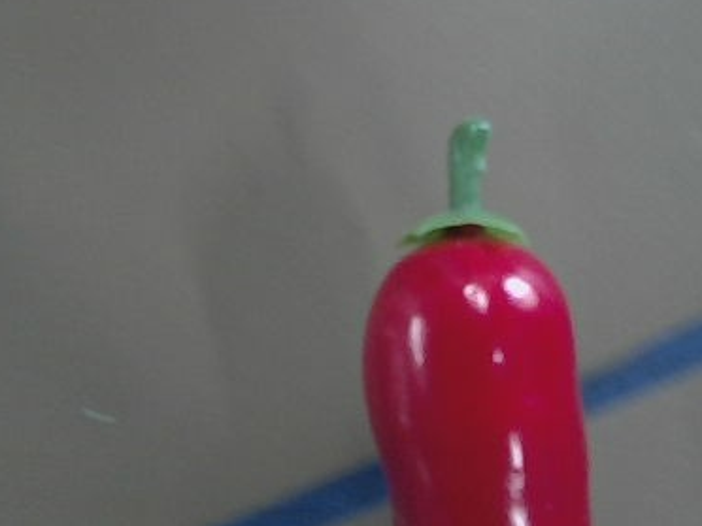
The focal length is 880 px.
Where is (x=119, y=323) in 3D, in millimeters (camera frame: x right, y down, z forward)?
(-54, 14, 213)

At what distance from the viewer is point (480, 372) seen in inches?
5.86

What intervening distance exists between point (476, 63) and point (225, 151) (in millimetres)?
64

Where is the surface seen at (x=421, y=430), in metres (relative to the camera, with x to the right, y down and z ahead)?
(0.012, 0.029, 0.151)

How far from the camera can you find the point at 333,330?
0.208 m

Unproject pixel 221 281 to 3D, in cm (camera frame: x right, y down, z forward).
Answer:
(-3.0, 0.4, 21.1)

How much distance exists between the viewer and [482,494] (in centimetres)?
14.6

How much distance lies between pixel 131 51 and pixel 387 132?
0.066m

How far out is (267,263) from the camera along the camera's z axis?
0.210 meters

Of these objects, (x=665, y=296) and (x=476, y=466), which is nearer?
(x=476, y=466)

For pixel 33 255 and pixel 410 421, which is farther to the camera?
pixel 33 255

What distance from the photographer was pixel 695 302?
0.200 meters

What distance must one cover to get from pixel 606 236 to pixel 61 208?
5.10 inches

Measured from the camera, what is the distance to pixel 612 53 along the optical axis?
0.673 ft

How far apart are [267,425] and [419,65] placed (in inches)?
3.64

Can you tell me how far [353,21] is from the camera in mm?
212

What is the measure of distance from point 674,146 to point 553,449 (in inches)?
3.55

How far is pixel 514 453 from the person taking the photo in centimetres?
14.7

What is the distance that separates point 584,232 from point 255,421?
8.8cm

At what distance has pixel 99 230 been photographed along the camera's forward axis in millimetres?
214
